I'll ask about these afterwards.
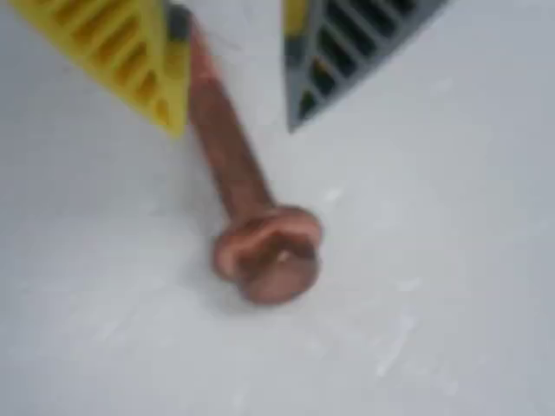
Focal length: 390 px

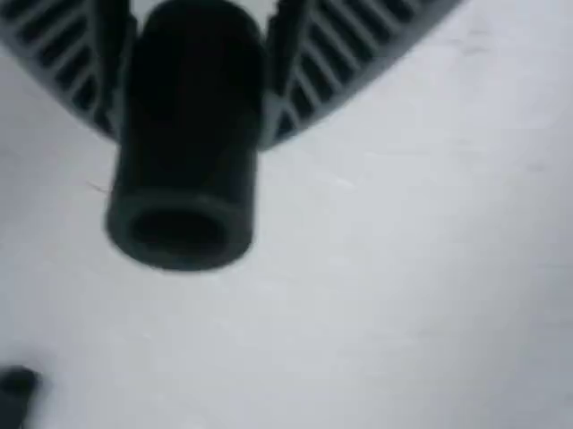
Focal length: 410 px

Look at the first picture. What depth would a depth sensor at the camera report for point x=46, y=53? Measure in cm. 13.7 cm
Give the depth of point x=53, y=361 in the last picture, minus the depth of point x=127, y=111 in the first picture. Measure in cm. 9.8 cm
